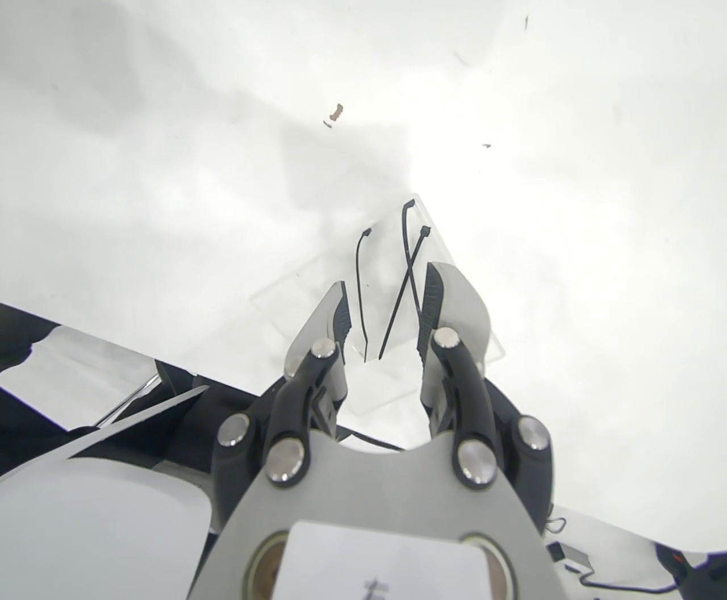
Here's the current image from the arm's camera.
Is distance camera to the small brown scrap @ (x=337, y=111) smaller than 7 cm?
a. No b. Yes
a
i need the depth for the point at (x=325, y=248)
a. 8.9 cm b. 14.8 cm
b
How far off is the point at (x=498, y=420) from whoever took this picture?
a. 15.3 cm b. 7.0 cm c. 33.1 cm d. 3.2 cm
b
